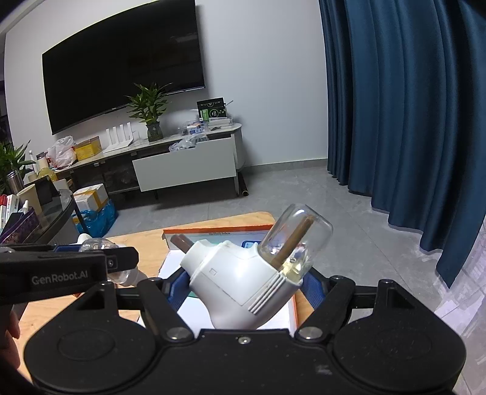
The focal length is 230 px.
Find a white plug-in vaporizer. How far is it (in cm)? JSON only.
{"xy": [242, 286], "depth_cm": 10.6}
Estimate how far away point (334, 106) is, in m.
1.391
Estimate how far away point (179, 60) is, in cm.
131.0
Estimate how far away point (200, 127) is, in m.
1.412
